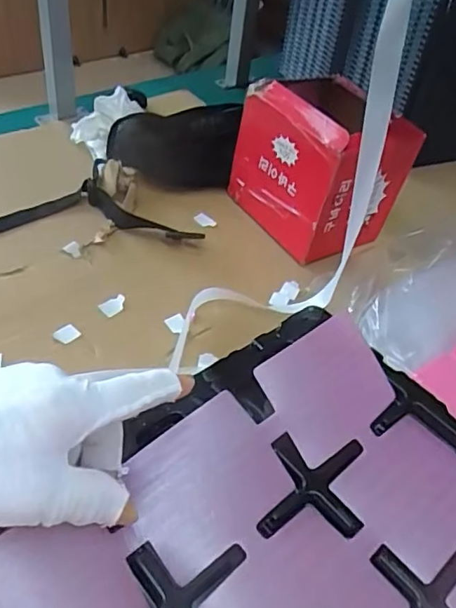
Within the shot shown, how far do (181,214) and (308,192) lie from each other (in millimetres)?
153

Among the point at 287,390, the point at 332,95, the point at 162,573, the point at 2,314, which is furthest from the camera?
the point at 332,95

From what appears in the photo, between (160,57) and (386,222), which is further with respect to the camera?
(160,57)

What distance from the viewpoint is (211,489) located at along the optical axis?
310 mm

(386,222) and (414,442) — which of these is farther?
(386,222)

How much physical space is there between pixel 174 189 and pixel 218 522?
44.5 centimetres

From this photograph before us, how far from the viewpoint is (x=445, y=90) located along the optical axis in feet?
2.368

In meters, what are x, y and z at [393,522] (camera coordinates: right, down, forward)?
(0.094, 0.124, 0.321)

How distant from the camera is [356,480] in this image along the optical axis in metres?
0.336

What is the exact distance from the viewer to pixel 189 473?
0.309 metres

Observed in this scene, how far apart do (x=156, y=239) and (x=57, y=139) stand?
217 millimetres

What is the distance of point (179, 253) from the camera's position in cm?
59.0

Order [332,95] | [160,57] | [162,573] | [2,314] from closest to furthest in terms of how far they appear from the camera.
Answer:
[162,573], [2,314], [332,95], [160,57]

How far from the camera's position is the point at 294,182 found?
56.9 cm

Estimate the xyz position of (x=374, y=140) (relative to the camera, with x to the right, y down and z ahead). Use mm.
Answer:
(114, -127, 431)

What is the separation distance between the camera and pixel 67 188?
0.639 meters

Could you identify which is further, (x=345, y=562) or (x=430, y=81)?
(x=430, y=81)

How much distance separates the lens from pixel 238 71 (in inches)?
35.04

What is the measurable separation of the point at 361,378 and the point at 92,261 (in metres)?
0.315

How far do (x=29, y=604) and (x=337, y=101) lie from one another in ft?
1.875

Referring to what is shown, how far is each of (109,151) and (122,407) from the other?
480 millimetres

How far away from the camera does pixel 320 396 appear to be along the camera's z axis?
0.353 metres

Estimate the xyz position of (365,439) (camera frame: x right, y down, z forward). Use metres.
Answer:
(0.087, 0.085, 0.355)
